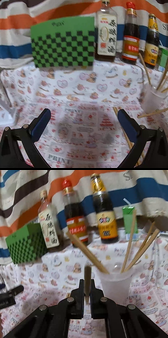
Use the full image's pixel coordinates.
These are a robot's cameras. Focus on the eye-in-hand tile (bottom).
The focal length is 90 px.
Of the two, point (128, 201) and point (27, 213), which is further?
point (27, 213)

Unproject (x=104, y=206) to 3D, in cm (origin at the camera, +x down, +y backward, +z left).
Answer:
(-14.0, -23.5, -5.9)

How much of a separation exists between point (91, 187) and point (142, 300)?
38.0 cm

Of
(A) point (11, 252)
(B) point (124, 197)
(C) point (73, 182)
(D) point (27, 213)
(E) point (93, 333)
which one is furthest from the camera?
(D) point (27, 213)

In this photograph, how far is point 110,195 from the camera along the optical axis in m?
0.26

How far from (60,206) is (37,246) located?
17.0 centimetres

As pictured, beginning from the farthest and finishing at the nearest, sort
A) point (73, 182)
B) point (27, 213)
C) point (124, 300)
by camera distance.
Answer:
point (27, 213) > point (73, 182) > point (124, 300)

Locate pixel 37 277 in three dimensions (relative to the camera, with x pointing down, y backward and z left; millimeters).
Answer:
(102, -350, 207)

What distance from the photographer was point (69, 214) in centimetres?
27.5

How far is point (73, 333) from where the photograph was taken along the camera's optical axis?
5.83 inches

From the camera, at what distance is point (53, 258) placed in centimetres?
30.3

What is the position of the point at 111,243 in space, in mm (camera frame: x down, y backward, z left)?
(-33, -267, -84)

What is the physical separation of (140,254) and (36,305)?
1.161 ft

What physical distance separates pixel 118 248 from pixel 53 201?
29.7cm

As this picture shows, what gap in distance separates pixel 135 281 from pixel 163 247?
0.517 ft

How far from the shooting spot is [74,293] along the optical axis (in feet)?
0.29

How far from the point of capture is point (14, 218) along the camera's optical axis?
0.32m

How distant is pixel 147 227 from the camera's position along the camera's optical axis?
0.953ft

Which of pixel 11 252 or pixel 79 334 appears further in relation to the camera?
pixel 11 252

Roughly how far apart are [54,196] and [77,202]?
10.2cm

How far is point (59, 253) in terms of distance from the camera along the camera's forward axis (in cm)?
30.1

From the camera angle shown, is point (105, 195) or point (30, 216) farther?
point (30, 216)

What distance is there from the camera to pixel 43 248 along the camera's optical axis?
33.1cm
